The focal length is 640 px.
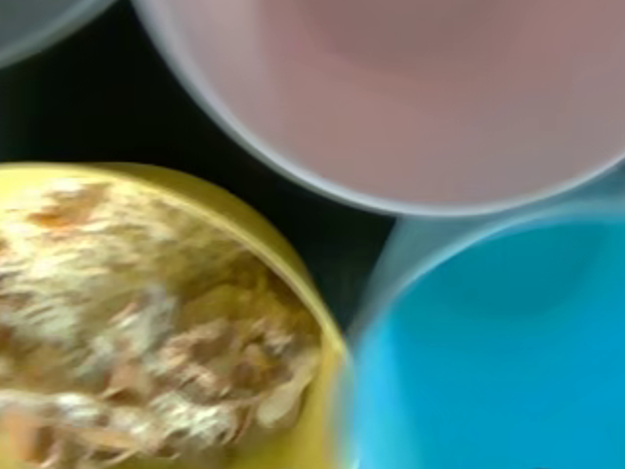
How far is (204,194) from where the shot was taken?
15.7cm

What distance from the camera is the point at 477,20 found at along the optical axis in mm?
150

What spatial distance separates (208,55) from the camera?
87 millimetres

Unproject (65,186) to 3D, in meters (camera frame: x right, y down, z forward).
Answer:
(-0.059, -0.011, 0.166)

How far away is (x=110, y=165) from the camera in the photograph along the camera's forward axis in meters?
0.175

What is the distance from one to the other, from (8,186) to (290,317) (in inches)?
2.80

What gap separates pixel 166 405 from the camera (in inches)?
6.91

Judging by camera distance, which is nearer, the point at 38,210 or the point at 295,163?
the point at 295,163

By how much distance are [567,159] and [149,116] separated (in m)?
0.118

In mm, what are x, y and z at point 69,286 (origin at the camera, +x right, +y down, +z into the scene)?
(-60, 14, 172)

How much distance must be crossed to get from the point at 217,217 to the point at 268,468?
8.5 cm

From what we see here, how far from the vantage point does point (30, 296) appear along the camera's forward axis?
17.3 cm

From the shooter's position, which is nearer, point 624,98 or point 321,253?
point 624,98

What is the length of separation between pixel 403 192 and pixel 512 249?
0.089m

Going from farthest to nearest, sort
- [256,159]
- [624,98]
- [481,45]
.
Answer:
[256,159] → [481,45] → [624,98]

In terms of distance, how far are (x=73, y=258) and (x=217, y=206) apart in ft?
0.146

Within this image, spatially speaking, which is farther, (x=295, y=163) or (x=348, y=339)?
(x=348, y=339)

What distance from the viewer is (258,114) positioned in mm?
88

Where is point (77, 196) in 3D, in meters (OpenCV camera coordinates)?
(-0.056, -0.009, 0.167)

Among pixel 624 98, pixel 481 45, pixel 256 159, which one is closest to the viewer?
pixel 624 98

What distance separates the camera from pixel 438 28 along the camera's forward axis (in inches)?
6.02

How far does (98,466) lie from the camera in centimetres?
18.6
